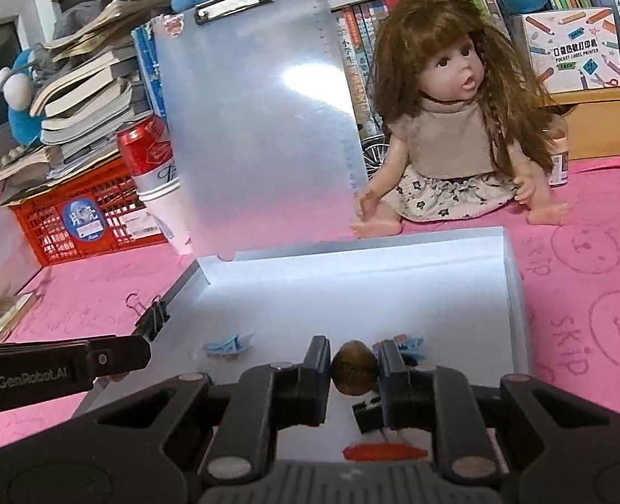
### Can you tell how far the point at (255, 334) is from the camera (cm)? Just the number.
33.7

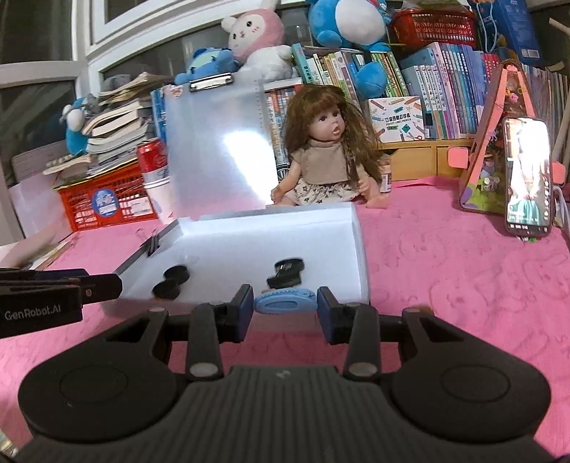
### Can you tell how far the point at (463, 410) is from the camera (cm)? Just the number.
3.7

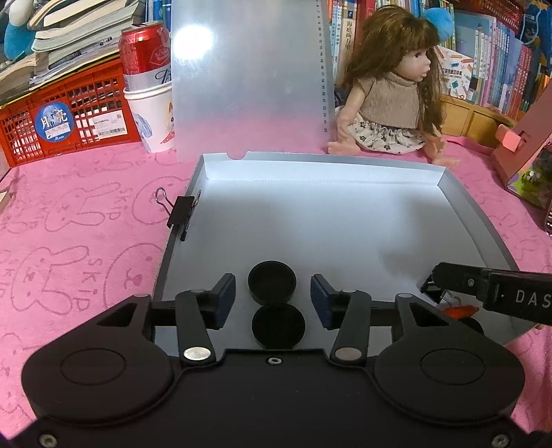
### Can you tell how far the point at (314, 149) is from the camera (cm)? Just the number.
34.4

